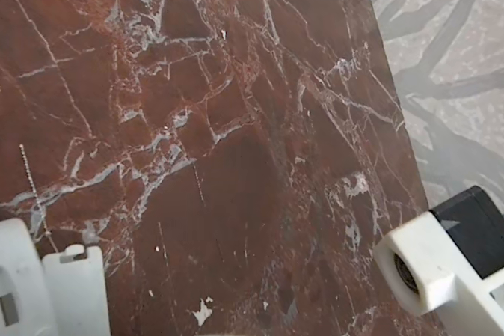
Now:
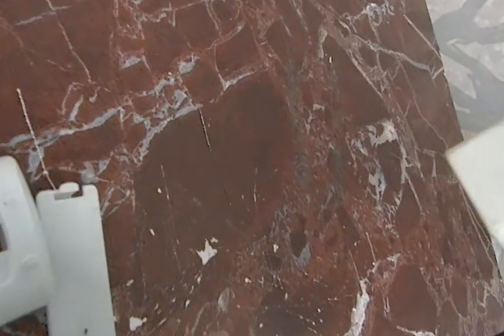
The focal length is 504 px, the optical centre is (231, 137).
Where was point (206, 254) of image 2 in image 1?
[202, 315]
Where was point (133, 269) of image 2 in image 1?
[133, 333]
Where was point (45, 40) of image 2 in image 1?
[48, 93]
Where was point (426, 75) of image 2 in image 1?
[390, 127]
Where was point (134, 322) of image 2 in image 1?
out of view
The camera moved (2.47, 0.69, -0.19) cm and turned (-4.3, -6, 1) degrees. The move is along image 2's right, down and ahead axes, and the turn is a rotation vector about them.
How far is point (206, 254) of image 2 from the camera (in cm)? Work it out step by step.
Same point in image 1: (202, 315)
Lens distortion: small, but non-square pixels can throw off triangulation
Depth ≈ 24.3 cm
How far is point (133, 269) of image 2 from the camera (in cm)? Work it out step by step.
Same point in image 1: (133, 333)
Lens distortion: small, but non-square pixels can throw off triangulation
Depth ≈ 21.2 cm
